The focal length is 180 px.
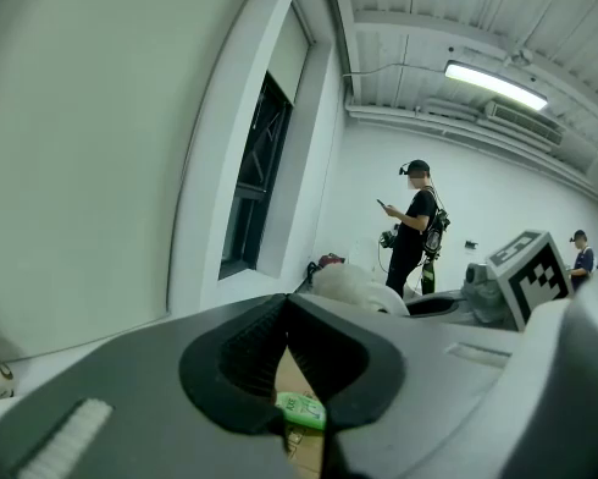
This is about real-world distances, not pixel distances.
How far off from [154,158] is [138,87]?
243mm

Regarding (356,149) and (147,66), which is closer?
(147,66)

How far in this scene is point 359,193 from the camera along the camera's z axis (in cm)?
261.3

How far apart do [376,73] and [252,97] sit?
2.203 m

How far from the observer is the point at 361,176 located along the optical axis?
2566mm

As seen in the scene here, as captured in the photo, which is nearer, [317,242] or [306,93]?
[306,93]

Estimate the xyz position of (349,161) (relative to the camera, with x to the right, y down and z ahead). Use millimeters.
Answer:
(783, -1157, 2580)

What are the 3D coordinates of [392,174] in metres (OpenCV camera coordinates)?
(1.389, -0.923, 2.444)

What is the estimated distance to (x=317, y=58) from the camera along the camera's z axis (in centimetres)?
114.5

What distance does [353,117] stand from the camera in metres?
2.450

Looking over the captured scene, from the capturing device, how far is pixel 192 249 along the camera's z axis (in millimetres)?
652

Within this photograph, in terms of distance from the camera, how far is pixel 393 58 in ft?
4.353

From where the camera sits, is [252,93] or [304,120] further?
[304,120]

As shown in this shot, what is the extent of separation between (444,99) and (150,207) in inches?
128.00

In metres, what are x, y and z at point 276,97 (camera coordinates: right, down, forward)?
(-0.164, -1.075, 1.136)

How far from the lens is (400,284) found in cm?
168.2

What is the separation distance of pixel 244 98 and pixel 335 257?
2.378m

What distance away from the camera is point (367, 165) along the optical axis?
251.9 centimetres

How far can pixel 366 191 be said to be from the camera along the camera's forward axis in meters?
2.581

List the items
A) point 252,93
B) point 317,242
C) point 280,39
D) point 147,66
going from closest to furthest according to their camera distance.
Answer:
point 147,66 → point 252,93 → point 280,39 → point 317,242

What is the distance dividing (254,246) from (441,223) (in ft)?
5.346

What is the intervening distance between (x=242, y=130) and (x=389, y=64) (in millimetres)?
2211

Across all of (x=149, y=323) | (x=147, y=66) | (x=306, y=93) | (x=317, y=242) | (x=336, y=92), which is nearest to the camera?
(x=147, y=66)
